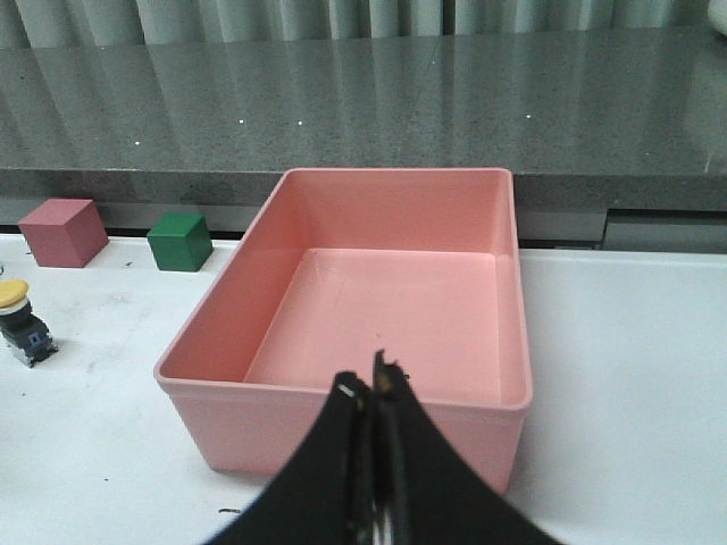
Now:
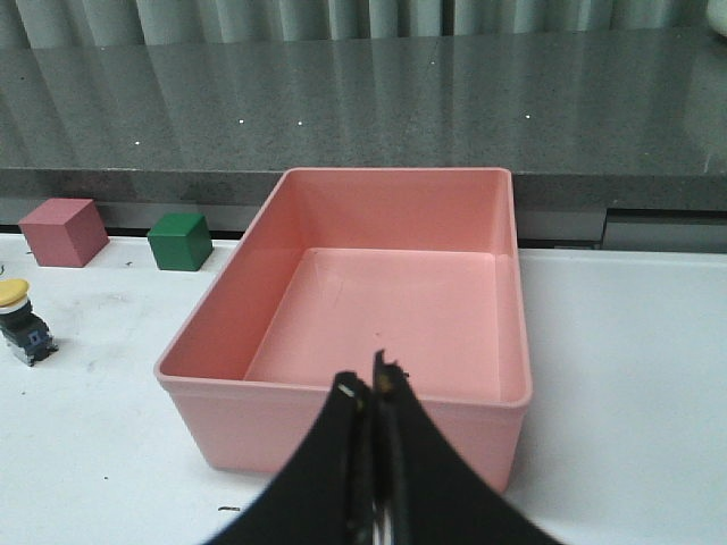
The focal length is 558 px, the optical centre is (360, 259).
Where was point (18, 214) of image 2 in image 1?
[18, 214]
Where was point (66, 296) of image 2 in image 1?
[66, 297]
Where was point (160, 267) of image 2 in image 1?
[160, 267]
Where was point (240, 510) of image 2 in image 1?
[240, 511]
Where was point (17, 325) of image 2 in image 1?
[17, 326]
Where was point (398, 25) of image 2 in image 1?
[398, 24]
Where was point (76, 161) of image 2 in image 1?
[76, 162]
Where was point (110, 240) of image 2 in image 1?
[110, 240]
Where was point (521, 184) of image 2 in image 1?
[522, 184]
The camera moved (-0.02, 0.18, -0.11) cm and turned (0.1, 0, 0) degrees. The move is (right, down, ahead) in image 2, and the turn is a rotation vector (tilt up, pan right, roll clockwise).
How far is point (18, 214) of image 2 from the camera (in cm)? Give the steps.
In image 1: (18, 214)
Lens distortion: small
Corrected for the turn = (18, 214) rotated by (-0.1, 0, 0) degrees = (18, 215)
Disparity in y = 215 - 214 = 1 px, too small to triangulate
Depth by eye ≈ 74.3 cm
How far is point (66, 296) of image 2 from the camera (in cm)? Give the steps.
In image 1: (66, 297)
Lens distortion: small
Corrected for the turn = (66, 297) rotated by (-0.1, 0, 0) degrees = (66, 298)
Disparity in y = 298 - 296 = 2 px, too small to triangulate
Depth by eye ≈ 62.6 cm
